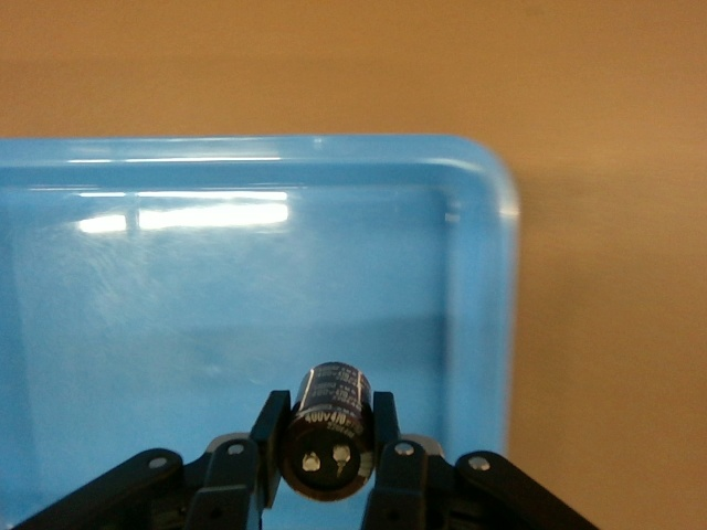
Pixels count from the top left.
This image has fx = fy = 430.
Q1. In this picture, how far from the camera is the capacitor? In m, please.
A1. 0.129

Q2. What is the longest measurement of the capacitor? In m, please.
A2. 0.050

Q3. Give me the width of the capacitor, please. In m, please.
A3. 0.027

